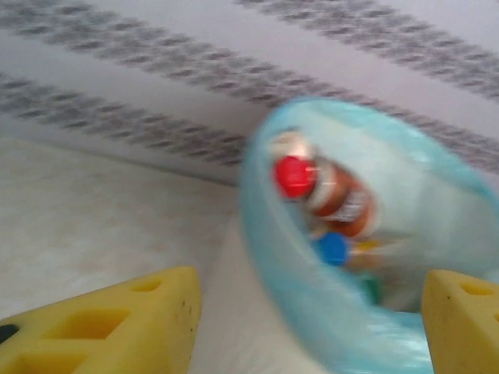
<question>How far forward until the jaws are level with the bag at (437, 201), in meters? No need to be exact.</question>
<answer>Around 0.30 meters</answer>
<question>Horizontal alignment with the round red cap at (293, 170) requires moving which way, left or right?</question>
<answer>Left</answer>
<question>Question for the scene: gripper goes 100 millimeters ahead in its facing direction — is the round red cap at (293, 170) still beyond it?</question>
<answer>Yes</answer>
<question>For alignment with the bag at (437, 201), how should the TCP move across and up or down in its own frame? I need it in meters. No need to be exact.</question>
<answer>0.14 meters right and 0.18 meters down</answer>
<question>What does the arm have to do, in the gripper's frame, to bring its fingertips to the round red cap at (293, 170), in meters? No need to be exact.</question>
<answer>0.01 meters left, 0.08 meters down and 0.19 meters forward</answer>
